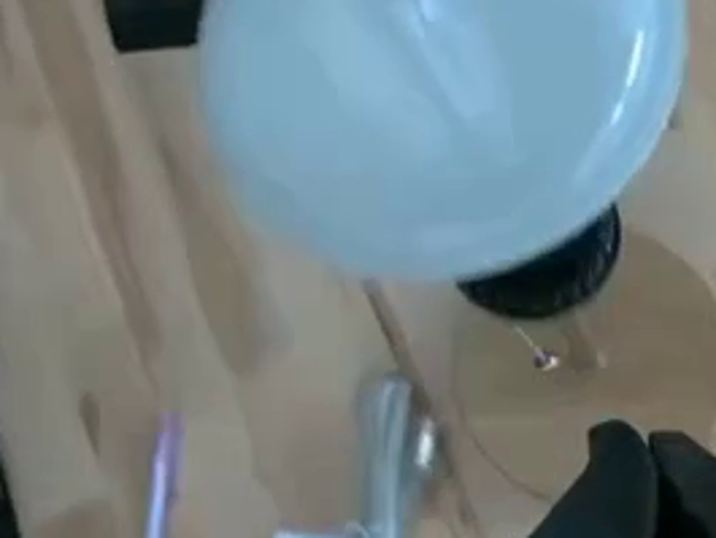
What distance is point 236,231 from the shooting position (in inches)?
21.64

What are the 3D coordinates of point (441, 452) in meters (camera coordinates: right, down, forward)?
(0.045, 0.097, 0.461)

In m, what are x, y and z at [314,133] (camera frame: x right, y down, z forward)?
(-0.007, -0.024, 0.164)

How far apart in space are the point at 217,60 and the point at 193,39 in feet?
0.39

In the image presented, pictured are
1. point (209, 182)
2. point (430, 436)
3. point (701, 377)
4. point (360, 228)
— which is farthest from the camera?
point (209, 182)

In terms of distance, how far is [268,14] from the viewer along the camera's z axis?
17.2 cm

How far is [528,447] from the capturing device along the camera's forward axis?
1.459ft

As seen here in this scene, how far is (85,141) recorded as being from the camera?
610 millimetres

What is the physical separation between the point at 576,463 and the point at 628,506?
1.229ft

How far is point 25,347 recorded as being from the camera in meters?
0.57

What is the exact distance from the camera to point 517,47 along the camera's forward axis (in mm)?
155

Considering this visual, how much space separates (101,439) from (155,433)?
3.3 cm

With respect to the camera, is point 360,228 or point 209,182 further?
point 209,182

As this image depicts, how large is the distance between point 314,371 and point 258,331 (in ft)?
0.14

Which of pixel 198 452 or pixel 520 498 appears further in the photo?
pixel 198 452

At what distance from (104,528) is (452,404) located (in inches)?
8.05

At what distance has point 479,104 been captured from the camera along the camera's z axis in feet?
0.51

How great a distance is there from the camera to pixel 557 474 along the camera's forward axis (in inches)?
17.10

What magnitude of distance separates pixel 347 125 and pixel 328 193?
0.01 metres

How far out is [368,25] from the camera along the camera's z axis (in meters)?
0.16

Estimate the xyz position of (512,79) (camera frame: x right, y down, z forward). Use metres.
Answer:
(0.027, -0.033, 0.154)

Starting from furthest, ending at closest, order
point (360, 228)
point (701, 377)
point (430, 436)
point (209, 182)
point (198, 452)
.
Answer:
1. point (209, 182)
2. point (198, 452)
3. point (430, 436)
4. point (701, 377)
5. point (360, 228)
